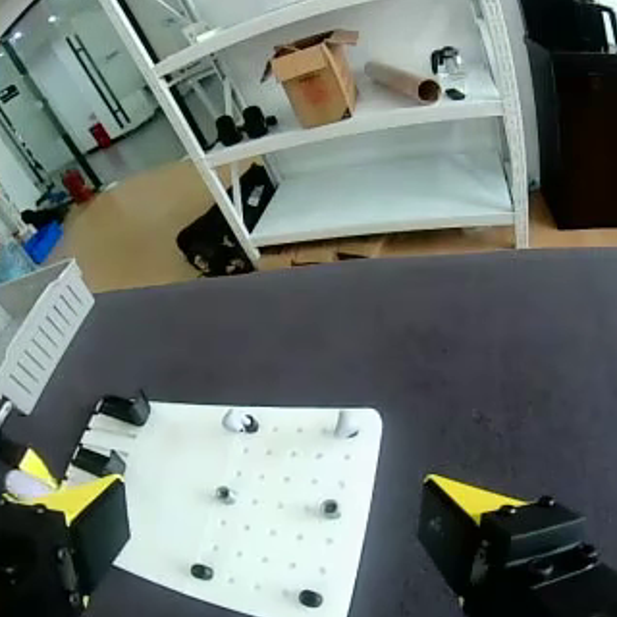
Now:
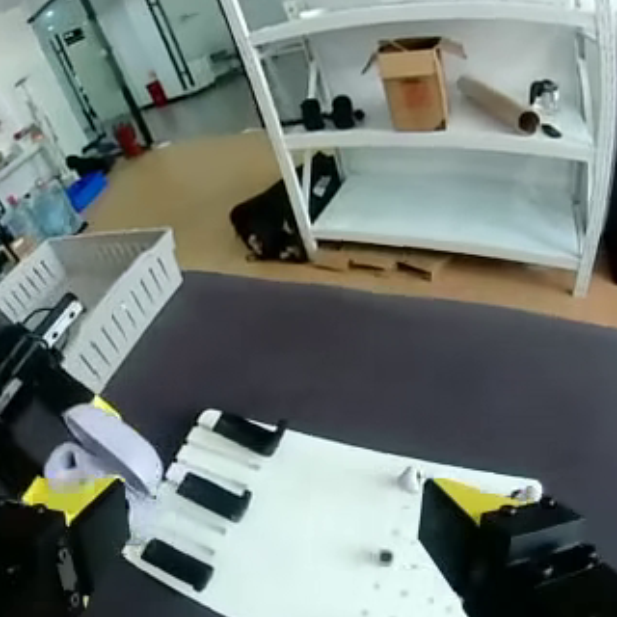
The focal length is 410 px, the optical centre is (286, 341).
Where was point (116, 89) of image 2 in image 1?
[57, 138]
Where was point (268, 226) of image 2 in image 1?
[211, 244]
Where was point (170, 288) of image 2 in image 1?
[84, 308]
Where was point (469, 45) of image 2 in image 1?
[366, 30]
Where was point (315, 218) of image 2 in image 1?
[252, 228]
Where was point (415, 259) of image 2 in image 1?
[354, 247]
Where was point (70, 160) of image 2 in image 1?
[25, 215]
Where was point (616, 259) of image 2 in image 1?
[554, 205]
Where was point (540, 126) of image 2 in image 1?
[443, 92]
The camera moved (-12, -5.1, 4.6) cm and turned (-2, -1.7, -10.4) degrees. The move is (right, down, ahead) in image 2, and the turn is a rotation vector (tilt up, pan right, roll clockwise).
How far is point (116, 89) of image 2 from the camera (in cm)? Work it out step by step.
In image 1: (57, 138)
Lens distortion: too large to triangulate
Depth: about 339.7 cm
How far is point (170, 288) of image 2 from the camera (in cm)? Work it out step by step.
In image 1: (84, 308)
Lens distortion: too large to triangulate
Depth: about 52.9 cm
